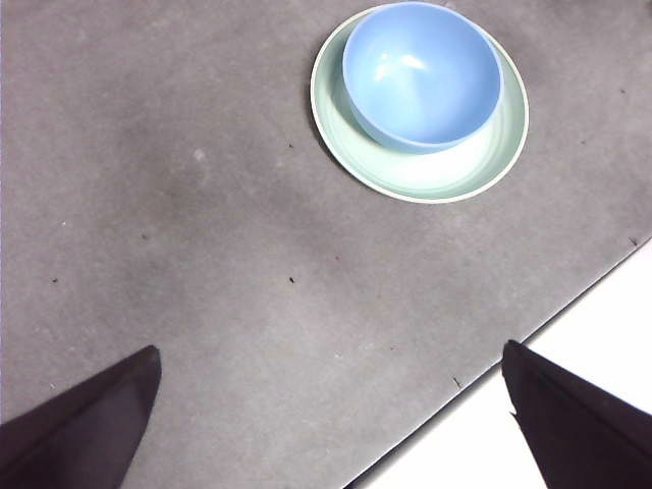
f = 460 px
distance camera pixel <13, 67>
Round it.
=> 40 cm
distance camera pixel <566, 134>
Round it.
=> 45 cm
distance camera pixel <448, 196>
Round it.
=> 41 cm
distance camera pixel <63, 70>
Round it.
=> 41 cm
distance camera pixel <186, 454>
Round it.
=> 34 cm
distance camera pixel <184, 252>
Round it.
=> 38 cm
